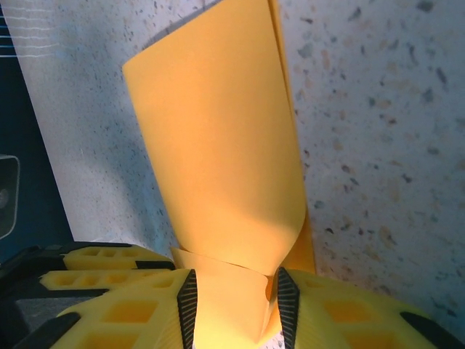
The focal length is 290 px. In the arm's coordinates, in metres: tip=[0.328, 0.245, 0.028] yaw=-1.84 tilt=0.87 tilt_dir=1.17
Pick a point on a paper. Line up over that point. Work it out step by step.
Paper: at (218, 145)
Where the gripper would land: (277, 259)
Error right in the image: about -0.031 m
Error up in the image: about 0.037 m
Image right, in the arm's axes = (cos(yaw), sin(yaw)) = (cos(-1.84), sin(-1.84)) = (-0.266, -0.964)
Image up, in the arm's axes = (-sin(yaw), cos(yaw)) = (0.964, -0.266)
Move = error right * image right + error up * image up = -0.031 * (-0.266, -0.964) + 0.037 * (0.964, -0.266) = (0.044, 0.020) m
Target = tip + move = (0.328, 0.245) + (0.044, 0.020) = (0.372, 0.265) m
Distance to move = sqrt(0.044^2 + 0.020^2) = 0.048 m
Already lined up (within 0.02 m)? 0.048 >= 0.02, so no
